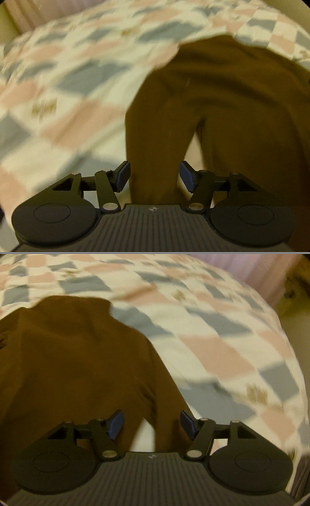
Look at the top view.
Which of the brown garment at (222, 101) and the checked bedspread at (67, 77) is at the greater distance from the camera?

The checked bedspread, by depth.

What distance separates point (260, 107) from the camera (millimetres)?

Approximately 211 mm.

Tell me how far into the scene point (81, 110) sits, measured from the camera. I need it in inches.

10.4 in or so.

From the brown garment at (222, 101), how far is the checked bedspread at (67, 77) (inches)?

About 14.0 in apart.

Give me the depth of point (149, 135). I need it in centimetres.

Looks like 23.0 cm.

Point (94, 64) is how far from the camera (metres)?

It's 0.319 m away.

